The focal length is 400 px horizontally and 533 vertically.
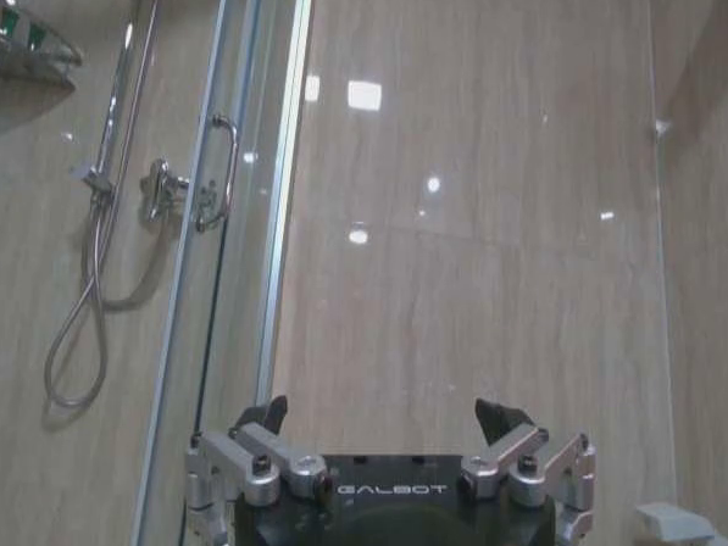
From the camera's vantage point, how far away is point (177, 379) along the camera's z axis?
46.5 centimetres

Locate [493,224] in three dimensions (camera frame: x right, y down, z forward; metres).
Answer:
(0.249, -0.070, 0.768)

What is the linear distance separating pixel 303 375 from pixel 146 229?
1.105 ft

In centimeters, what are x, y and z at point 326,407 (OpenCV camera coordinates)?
(-6.7, 17.7, 69.4)

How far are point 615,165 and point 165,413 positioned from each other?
0.86 m

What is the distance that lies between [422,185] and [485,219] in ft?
0.43

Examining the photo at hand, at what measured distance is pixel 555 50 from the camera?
829 mm

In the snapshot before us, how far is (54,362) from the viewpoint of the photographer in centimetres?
66.9

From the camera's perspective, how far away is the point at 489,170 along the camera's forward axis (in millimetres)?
784

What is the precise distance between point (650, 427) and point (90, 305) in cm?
100.3

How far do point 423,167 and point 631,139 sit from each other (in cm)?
43.3

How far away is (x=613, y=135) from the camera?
0.81m

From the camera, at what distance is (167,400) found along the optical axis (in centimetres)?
46.1

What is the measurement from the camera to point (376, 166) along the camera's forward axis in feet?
2.53

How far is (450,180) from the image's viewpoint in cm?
77.7

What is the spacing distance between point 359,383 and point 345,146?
1.100ft

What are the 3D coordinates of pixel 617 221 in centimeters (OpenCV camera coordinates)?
(50.1, -7.7, 78.0)

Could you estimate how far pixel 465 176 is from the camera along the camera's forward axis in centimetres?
77.9
